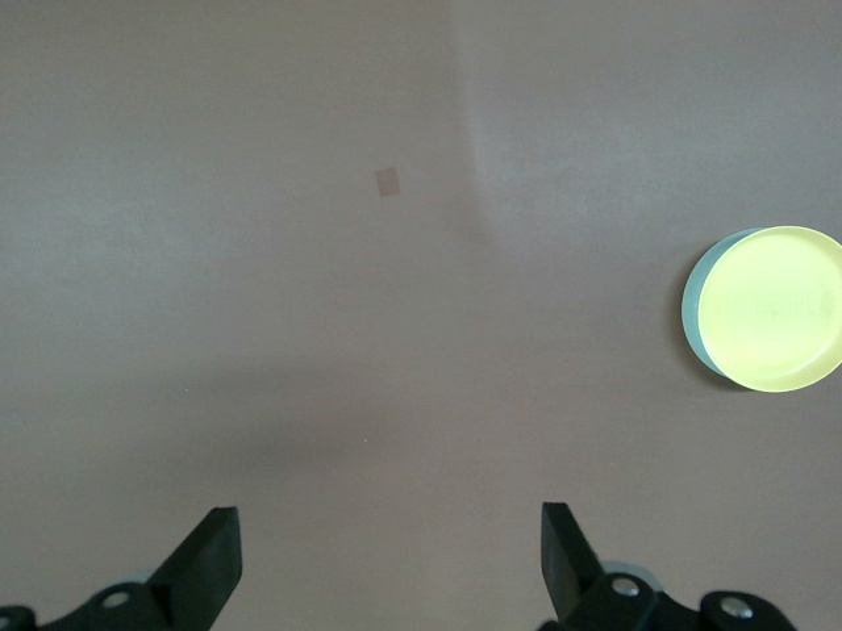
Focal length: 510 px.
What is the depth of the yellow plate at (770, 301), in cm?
57.9
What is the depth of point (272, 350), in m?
0.604
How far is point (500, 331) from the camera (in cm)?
59.8
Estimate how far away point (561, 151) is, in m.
0.572
